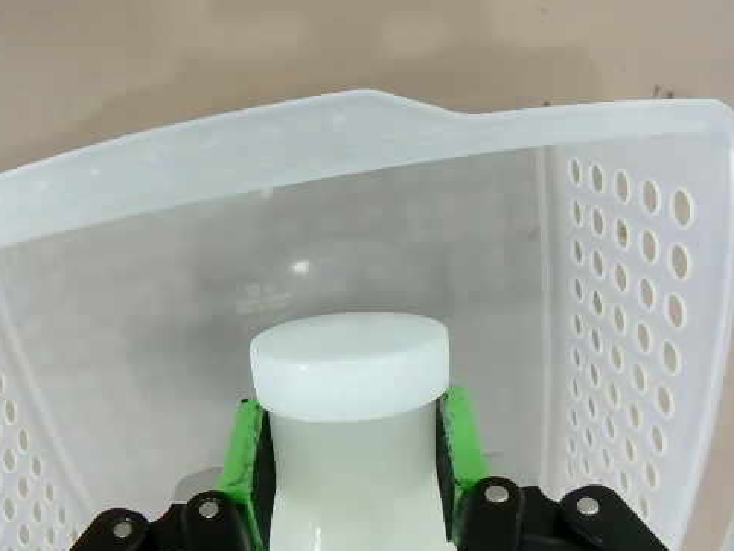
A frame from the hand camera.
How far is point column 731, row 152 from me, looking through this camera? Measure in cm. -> about 8.6 centimeters
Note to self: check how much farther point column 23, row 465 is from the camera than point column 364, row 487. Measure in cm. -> about 2.9 centimeters
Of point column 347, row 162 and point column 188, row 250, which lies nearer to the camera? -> point column 347, row 162
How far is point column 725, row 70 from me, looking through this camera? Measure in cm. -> about 15.6 centimeters
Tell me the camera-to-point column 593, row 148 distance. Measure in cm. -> about 13.9 centimeters
